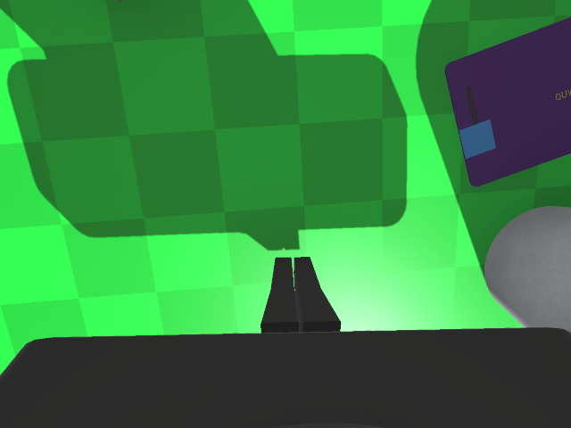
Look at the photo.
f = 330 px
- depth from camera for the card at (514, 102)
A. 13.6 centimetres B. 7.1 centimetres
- A.
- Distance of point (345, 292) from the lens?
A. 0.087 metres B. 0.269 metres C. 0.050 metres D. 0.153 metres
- D.
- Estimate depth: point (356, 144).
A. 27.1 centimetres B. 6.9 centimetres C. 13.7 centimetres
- C.
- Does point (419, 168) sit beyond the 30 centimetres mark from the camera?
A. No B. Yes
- A.
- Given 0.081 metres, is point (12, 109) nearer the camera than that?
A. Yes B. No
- B.
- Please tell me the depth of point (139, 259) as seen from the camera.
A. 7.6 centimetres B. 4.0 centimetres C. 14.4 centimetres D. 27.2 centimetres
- C.
